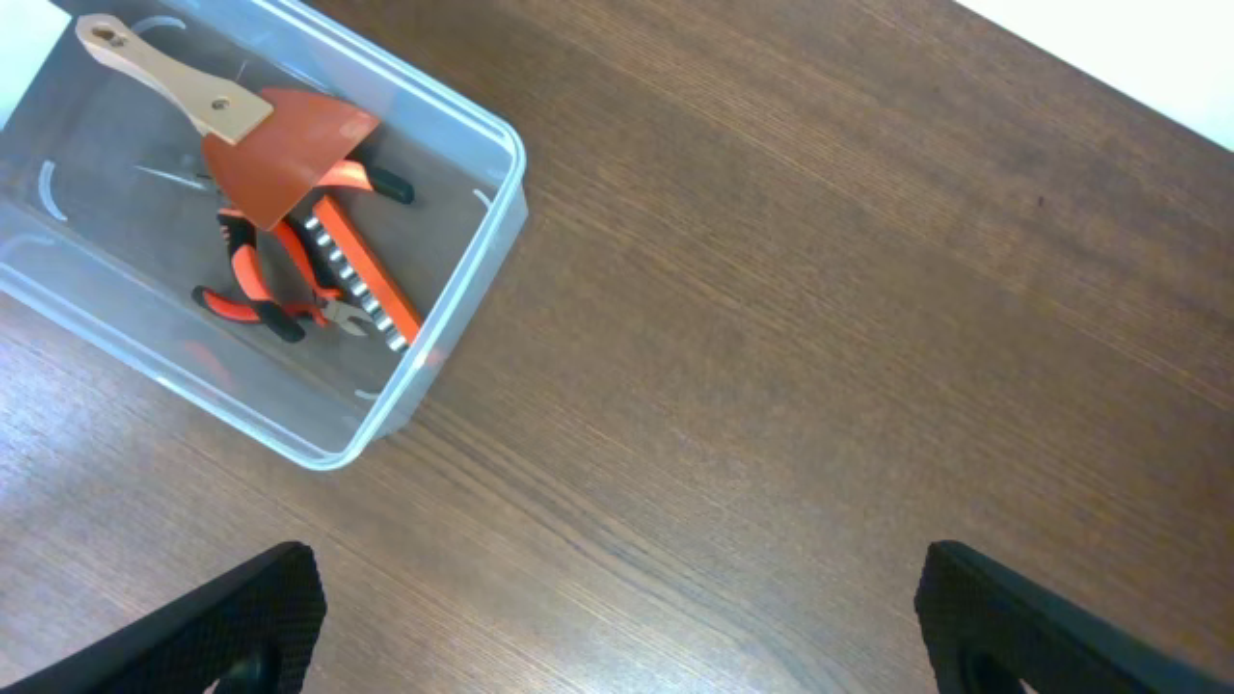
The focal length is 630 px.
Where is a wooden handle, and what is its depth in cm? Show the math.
Location: (224, 108)
Edge pixels: (76, 31), (254, 127)
Size in pixels = sqrt((254 - 76)^2 + (127 - 31)^2) = 202 px
Physical size: about 12.1 cm
Depth = focal length * physical size / size in pixels = 630 * 12.1 / 202 = 37.7 cm
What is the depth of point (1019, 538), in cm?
38.2
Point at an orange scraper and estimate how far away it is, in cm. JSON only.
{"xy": [284, 133], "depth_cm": 37.1}
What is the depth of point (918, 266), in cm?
39.2
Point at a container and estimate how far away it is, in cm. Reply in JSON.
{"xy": [108, 230], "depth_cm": 39.2}
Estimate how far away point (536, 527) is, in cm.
38.2
